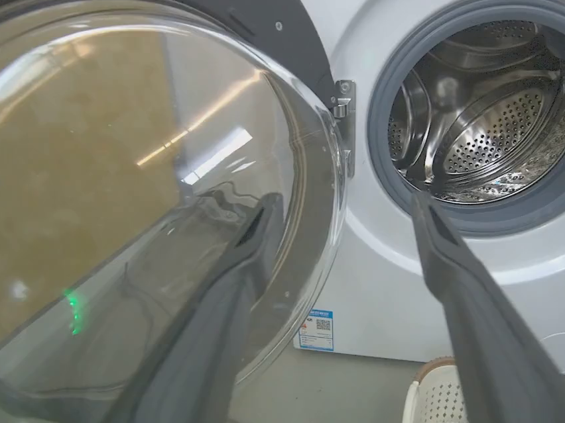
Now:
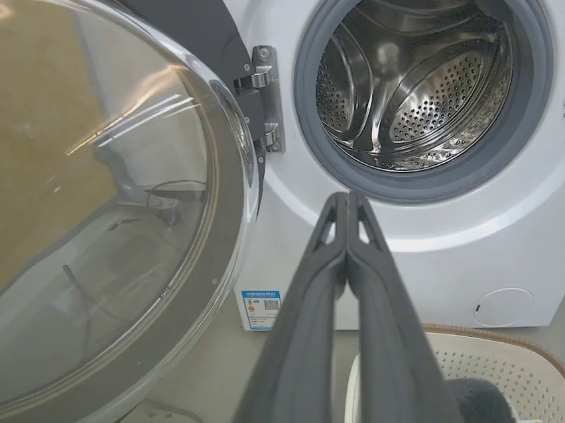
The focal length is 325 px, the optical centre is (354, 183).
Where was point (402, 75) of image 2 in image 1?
[460, 109]
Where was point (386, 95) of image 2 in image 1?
[443, 127]
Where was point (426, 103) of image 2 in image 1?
[482, 137]
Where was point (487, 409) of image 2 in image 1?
out of view
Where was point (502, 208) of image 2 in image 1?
out of view
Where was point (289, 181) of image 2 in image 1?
[354, 205]
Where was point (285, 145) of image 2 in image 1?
[354, 171]
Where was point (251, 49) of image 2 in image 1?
[335, 83]
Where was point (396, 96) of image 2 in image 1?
[454, 129]
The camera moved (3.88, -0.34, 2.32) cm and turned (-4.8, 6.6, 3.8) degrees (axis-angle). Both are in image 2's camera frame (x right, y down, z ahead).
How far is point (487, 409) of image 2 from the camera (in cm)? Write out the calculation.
In image 1: out of view, so can't triangulate
Estimated depth ≈ 41.1 cm
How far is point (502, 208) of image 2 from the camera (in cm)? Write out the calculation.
In image 1: out of view, so can't triangulate
Estimated depth ≈ 50.9 cm
